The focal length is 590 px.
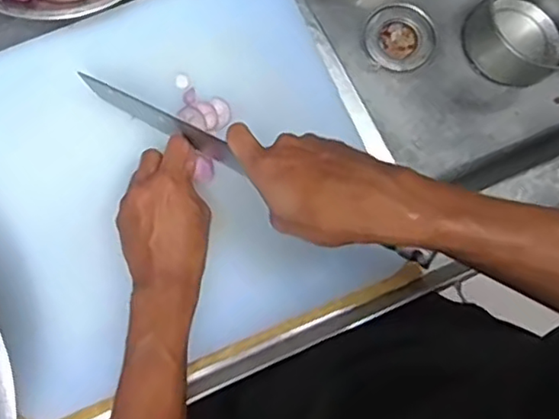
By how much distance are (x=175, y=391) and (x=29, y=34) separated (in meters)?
0.424

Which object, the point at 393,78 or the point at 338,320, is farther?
the point at 393,78

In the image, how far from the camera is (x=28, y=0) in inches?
21.82

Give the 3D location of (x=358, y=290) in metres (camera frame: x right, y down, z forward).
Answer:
(0.068, 0.073, 0.600)

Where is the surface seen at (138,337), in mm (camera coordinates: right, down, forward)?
(-105, 93, 441)

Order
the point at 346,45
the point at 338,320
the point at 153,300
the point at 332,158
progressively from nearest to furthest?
1. the point at 332,158
2. the point at 153,300
3. the point at 338,320
4. the point at 346,45

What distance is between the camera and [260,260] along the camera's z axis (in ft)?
1.913

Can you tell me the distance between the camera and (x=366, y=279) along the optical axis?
0.604m

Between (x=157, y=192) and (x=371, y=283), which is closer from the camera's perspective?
(x=157, y=192)

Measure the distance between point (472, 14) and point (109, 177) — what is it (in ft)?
2.294

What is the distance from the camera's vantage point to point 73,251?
1.900 feet

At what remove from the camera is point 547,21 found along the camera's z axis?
104.5cm

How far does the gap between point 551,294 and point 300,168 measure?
156 millimetres

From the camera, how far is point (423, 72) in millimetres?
1021

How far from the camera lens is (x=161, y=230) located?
1.516 ft

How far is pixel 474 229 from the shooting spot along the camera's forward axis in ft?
1.247

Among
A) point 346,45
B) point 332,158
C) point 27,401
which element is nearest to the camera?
point 332,158

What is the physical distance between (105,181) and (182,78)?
5.23 inches

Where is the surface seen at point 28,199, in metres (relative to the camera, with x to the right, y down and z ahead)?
(-0.249, -0.008, 0.559)

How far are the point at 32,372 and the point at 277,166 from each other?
317 mm

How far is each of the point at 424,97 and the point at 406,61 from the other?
3.00 inches

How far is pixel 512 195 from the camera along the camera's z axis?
650 mm

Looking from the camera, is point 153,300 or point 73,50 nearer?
point 153,300
